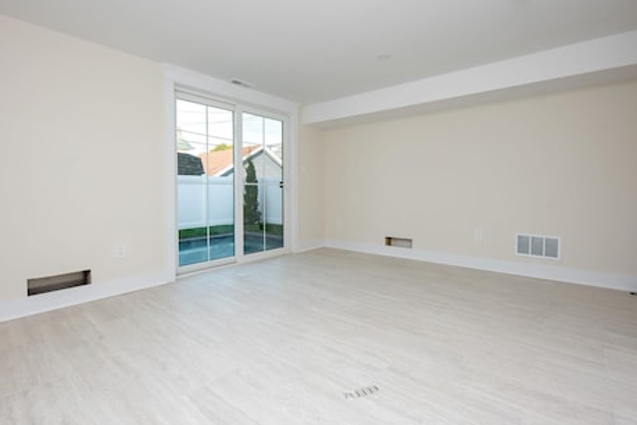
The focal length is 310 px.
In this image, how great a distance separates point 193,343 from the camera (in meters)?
2.05

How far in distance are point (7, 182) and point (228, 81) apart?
7.71ft

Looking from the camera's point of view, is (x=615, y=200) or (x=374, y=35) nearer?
(x=374, y=35)

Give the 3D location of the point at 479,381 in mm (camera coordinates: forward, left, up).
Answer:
(1671, -821, -858)

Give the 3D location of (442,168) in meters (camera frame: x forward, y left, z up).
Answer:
(4.23, -1.66, 0.61)

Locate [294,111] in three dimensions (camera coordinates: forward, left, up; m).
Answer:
(4.83, 0.39, 1.60)

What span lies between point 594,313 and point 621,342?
1.80 feet

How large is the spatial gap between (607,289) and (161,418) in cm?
393

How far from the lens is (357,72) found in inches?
140

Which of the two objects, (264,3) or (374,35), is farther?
(374,35)

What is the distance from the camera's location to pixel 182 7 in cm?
222

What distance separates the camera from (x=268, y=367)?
1.79 metres

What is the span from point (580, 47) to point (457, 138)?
1483mm

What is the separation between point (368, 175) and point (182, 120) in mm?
2800

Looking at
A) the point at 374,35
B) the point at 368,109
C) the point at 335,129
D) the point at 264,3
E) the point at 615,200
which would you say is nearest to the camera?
the point at 264,3

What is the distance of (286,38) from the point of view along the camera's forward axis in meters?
2.71

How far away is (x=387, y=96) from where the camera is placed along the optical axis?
4.06m

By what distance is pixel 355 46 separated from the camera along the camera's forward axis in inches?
114

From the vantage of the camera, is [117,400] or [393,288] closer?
[117,400]

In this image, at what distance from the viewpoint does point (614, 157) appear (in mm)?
3150

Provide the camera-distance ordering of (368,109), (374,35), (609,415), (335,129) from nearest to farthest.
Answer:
(609,415) < (374,35) < (368,109) < (335,129)

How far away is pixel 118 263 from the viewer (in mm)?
3073

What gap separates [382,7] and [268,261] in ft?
10.8
